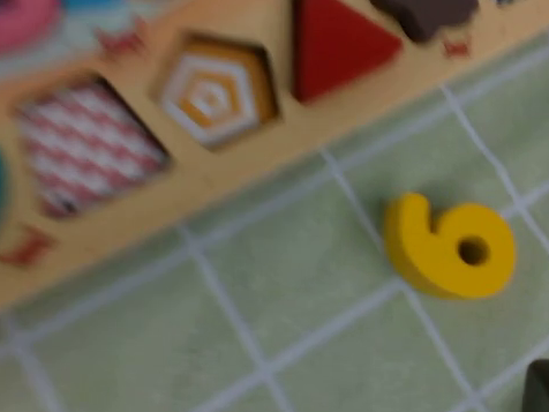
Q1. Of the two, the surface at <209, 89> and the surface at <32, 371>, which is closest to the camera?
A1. The surface at <32, 371>

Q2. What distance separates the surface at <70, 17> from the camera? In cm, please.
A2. 19.4 cm

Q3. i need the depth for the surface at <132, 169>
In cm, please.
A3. 18.7 cm

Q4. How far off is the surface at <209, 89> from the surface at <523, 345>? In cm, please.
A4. 11.7 cm

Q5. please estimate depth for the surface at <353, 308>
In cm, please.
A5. 19.3 cm

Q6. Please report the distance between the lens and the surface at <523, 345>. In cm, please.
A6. 20.3 cm

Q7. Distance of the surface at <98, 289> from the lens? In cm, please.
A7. 17.9 cm

